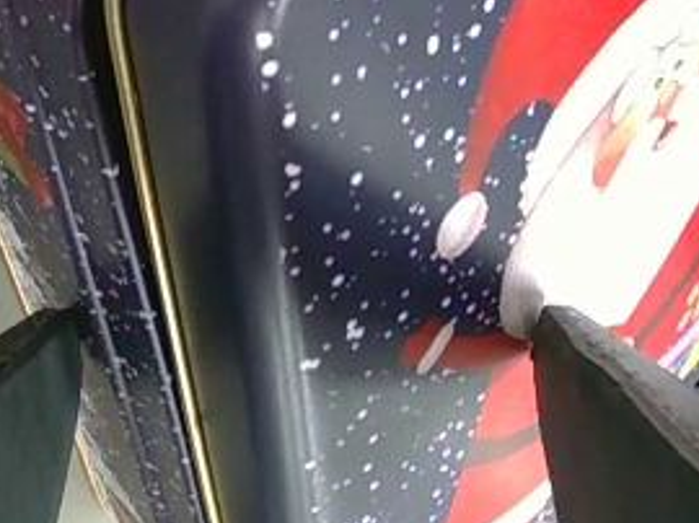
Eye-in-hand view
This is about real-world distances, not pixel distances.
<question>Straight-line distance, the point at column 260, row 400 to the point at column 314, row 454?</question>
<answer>1.5 cm</answer>
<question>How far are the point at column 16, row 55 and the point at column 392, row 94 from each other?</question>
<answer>3.9 cm</answer>
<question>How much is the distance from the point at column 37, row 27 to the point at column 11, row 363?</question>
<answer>4.4 cm</answer>
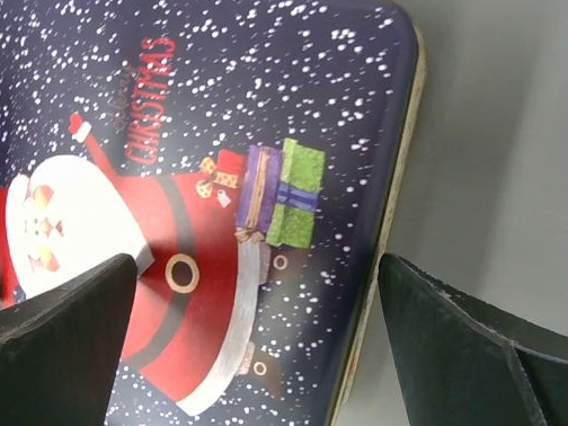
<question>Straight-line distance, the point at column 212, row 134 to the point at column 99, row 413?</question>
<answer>8.6 cm</answer>
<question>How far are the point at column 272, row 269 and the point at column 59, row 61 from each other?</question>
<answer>10.9 cm</answer>
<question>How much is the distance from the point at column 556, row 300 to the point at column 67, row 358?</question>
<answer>16.8 cm</answer>
